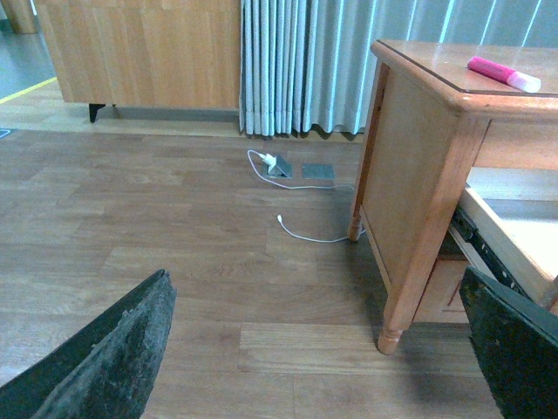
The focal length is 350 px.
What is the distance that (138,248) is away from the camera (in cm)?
93.3

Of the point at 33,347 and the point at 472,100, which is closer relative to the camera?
the point at 472,100

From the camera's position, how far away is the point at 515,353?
77 millimetres

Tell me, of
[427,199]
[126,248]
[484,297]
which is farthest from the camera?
[126,248]

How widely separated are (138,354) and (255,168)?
4.208ft

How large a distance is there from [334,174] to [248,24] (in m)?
0.658

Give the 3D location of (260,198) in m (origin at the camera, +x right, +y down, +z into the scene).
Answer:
(-0.061, -0.053, 1.163)

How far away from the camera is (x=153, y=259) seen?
0.901 meters

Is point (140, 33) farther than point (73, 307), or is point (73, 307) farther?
point (140, 33)

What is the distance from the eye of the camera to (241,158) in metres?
1.417

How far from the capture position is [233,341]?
0.702 metres

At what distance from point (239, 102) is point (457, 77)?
4.024 ft

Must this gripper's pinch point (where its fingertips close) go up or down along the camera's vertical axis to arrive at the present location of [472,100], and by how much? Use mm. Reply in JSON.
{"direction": "up", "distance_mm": 145}

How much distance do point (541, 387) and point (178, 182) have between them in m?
1.241

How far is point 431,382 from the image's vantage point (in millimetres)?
639

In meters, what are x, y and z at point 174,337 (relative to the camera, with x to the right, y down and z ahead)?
(-0.211, 0.249, 0.704)

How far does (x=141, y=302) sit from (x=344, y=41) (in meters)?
1.550

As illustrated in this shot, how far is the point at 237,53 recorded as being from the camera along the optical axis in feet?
4.699

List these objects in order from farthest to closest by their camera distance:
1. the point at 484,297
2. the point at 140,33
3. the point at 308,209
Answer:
the point at 140,33 → the point at 308,209 → the point at 484,297

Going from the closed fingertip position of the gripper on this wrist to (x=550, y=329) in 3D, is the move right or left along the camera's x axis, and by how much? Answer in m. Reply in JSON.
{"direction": "right", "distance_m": 0.047}

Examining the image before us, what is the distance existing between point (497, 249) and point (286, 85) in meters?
1.253

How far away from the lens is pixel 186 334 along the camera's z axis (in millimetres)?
712

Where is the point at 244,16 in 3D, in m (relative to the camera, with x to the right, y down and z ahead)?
(-0.129, -0.750, 1.306)

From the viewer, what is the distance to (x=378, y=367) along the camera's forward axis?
663 mm

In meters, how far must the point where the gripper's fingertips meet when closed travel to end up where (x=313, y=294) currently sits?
0.742

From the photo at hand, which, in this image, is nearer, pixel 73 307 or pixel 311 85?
pixel 73 307

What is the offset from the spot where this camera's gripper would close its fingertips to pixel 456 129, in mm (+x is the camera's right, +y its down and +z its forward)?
(198, -120, 300)
